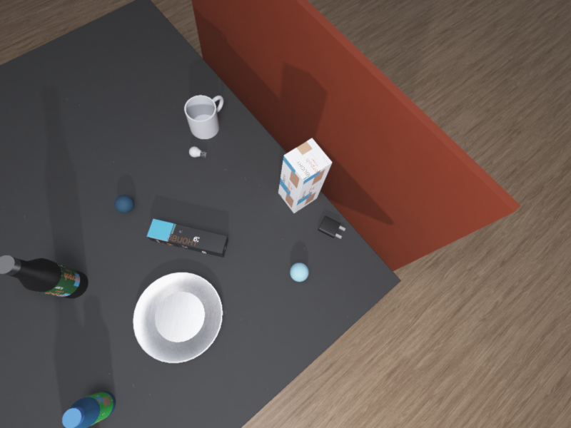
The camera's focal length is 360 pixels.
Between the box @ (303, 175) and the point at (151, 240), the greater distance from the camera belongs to the point at (151, 240).
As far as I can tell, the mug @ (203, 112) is 0.941 metres from the camera.
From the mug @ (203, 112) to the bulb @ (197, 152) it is 0.123 metres.
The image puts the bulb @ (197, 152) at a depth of 0.893 metres.
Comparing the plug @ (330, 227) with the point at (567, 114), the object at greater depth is the point at (567, 114).
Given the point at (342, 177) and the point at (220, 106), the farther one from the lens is the point at (342, 177).
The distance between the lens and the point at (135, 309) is 0.762 metres.
